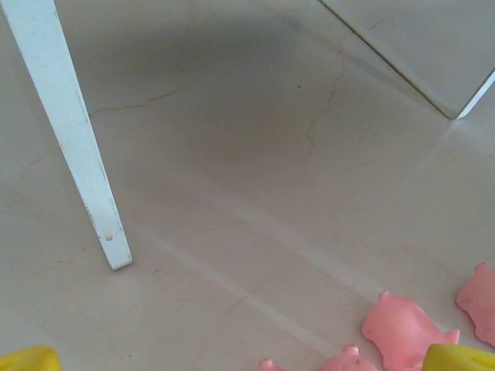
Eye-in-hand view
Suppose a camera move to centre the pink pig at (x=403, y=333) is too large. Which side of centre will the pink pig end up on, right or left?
left

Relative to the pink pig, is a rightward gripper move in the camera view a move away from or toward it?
toward

